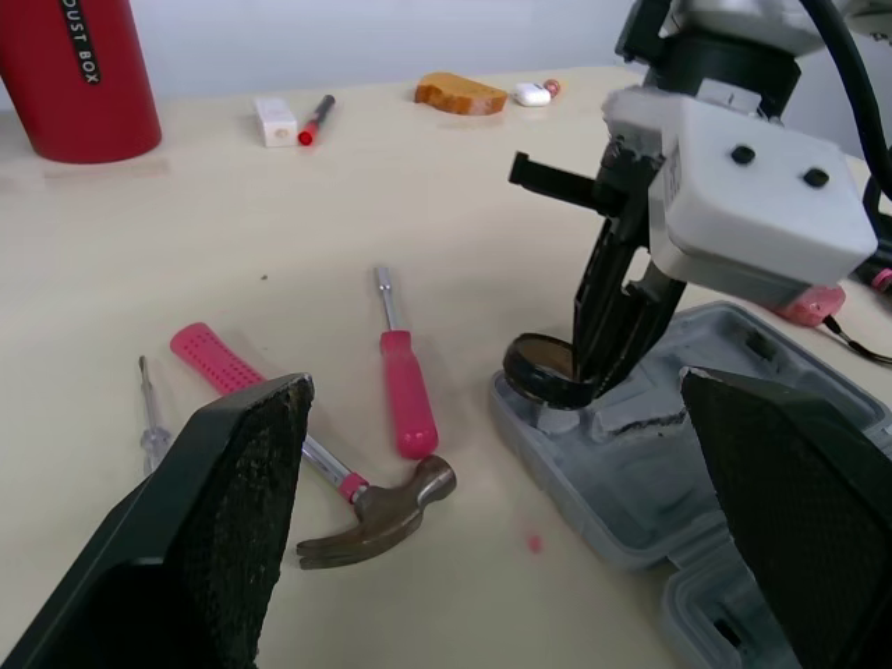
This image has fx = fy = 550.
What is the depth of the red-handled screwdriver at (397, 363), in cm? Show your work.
Actual span ≈ 1.8 cm
Edges: (382, 367), (416, 359)
Span in pixels = √((416 - 382)² + (367 - 359)²) = 35 px
Depth = focal length · actual span / span in pixels = 550 · 1.8 / 35 = 28.3 cm
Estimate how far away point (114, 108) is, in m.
0.448
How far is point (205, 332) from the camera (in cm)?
29.3
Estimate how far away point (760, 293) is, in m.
0.139
